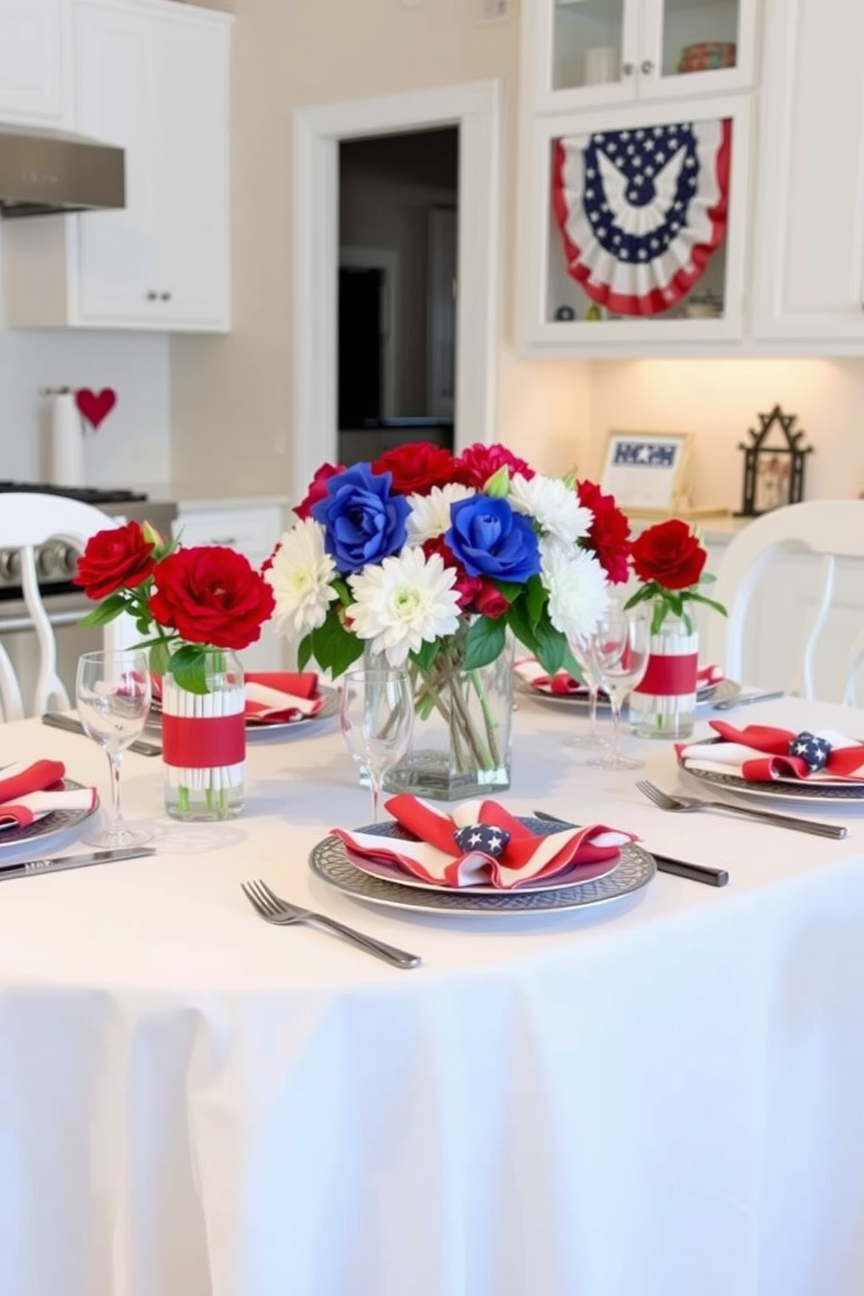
(1) Find the depth of the dinner plate at column 481, row 905.
Options: 1.02 meters | 1.98 meters
Solution: 1.98 meters
(2) What depth would a depth sensor at the camera report for the flower bouquet at column 446, row 589?
Options: 4.23 meters | 2.21 meters
Solution: 2.21 meters
(3) Range to the wine glass at column 114, row 724?
Options: 2.17 meters | 1.36 meters | 3.47 meters | 0.85 meters
Solution: 2.17 meters
